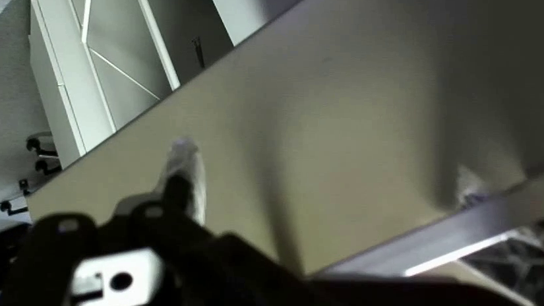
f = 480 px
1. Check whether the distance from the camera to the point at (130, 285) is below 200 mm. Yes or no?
yes
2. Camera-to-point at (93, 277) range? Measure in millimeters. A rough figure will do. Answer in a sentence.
Seen from the camera, the point at (93, 277) lies at a depth of 106 mm.
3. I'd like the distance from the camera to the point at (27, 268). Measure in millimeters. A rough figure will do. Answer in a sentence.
The depth of the point at (27, 268) is 95 mm.
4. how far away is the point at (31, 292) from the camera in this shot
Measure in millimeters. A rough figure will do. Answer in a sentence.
In this image, the depth of the point at (31, 292) is roughly 88 mm.
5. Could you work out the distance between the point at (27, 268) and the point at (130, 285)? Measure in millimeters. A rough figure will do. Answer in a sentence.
From the point at (27, 268) to the point at (130, 285) it is 25 mm.
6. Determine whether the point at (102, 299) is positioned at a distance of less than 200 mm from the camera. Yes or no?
yes
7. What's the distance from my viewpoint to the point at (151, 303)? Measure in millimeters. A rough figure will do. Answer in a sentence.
Looking through the camera, the point at (151, 303) is about 117 mm away.
